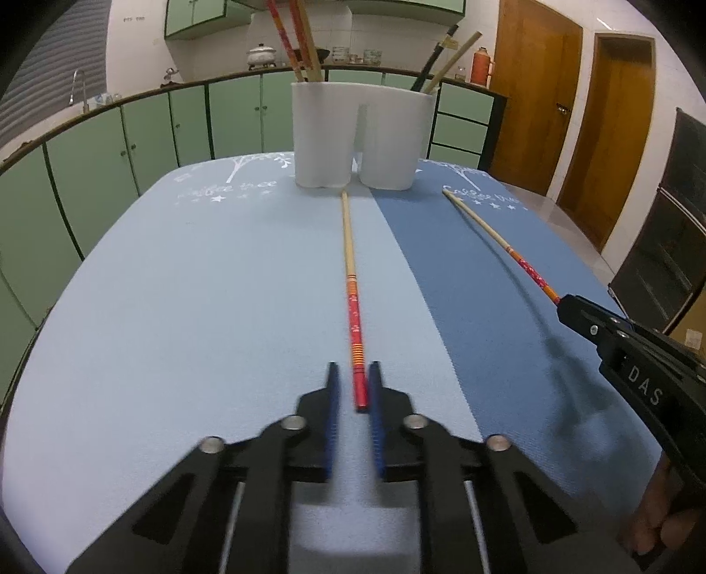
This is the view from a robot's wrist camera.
Please estimate how far pixel 167,203 lies from the white holder @ 358,133. Use centimetres. Round it. 24
Let me know the depth of the white holder @ 358,133. Use centimetres. Round it. 25
Could you tell me how far apart pixel 465,130 and pixel 380,283 really are? Use centimetres. Round it. 185
Distance, pixel 470,429 to pixel 206,120? Use centimetres. Round it. 234
Depth of pixel 365,317 from the viewer? Use centimetres. Round it. 16
in the picture how much farther away pixel 308,230 is than pixel 380,283
Use centimetres. Round it. 4
